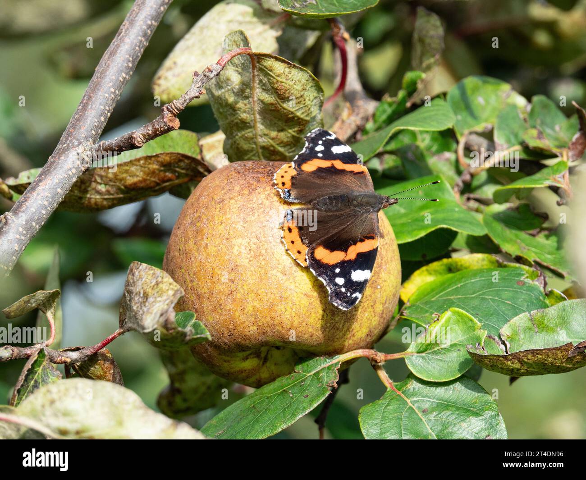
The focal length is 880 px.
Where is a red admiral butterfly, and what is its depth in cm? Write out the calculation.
Position in the image: (331, 214)
Opposite edges: (316, 128), (351, 308)
Size in the image = sqrt((351 - 316)^2 + (308 - 128)^2) = 183 px
Physical size ≈ 6.0 cm
Depth = focal length * physical size / size in the image = 880 * 6.0 / 183 = 28.9 cm
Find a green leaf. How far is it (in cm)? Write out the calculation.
Position in the image: (131, 174)
Opposite edges: (11, 189), (198, 154)
Size in the image = sqrt((198 - 11)^2 + (189 - 154)^2) = 190 px
Physical size ≈ 6.8 cm
Depth = focal length * physical size / size in the image = 880 * 6.8 / 190 = 31.5 cm
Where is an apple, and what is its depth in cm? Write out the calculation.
Position in the image: (265, 281)
Opposite edges: (182, 212), (353, 349)
Size in the image = sqrt((353 - 182)^2 + (349 - 212)^2) = 219 px
Physical size ≈ 6.9 cm
Depth = focal length * physical size / size in the image = 880 * 6.9 / 219 = 27.7 cm
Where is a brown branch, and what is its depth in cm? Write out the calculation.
Position in the image: (168, 111)
Opposite edges: (100, 153), (249, 48)
Size in the image = sqrt((249 - 100)^2 + (153 - 48)^2) = 182 px
Physical size ≈ 5.5 cm
Depth = focal length * physical size / size in the image = 880 * 5.5 / 182 = 26.6 cm
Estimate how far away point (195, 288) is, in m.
0.276
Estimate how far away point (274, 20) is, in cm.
35.8
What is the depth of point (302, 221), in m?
0.277
